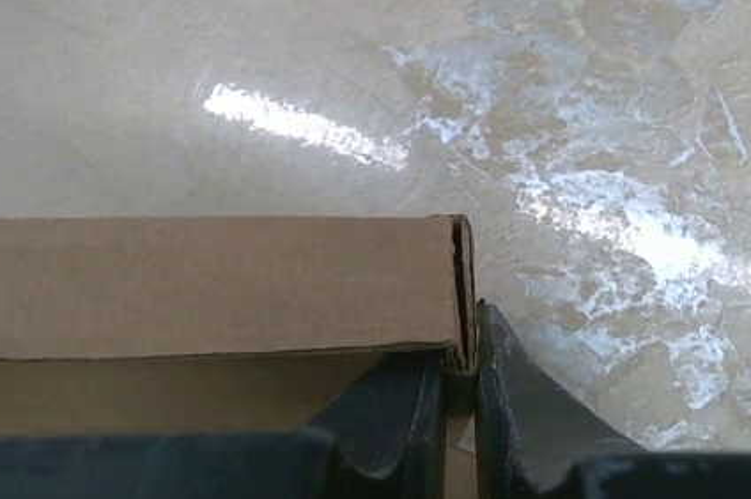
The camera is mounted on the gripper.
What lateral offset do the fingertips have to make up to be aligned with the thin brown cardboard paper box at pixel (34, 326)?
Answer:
Left 6.2 centimetres
